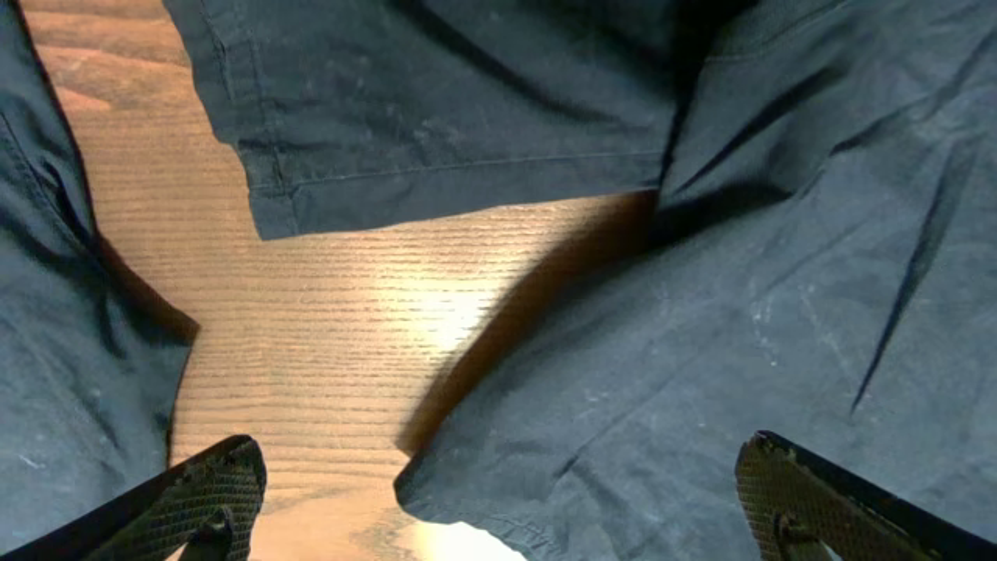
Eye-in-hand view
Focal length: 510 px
Suppose the left side of the image were blacked out. Would the part of the cloth at pixel (x=807, y=290) be hidden?
A. yes
B. no
=> B.
Which side of the image, left or right, is nearer to the cloth at pixel (x=807, y=290)?
A. left
B. right
=> B.
